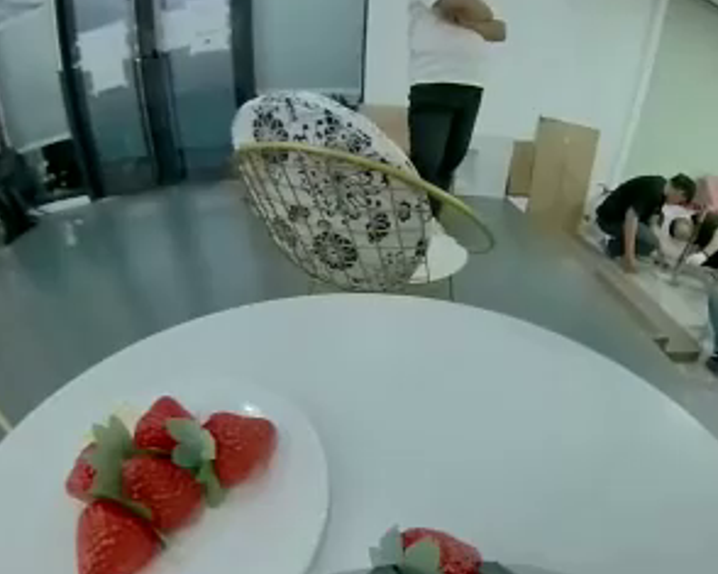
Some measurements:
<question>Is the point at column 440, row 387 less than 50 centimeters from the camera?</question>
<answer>yep</answer>
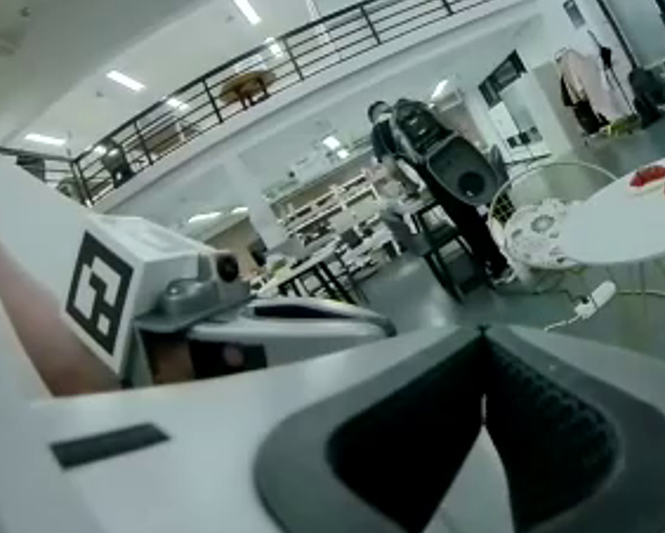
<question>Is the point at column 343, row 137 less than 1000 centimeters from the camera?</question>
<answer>yep</answer>
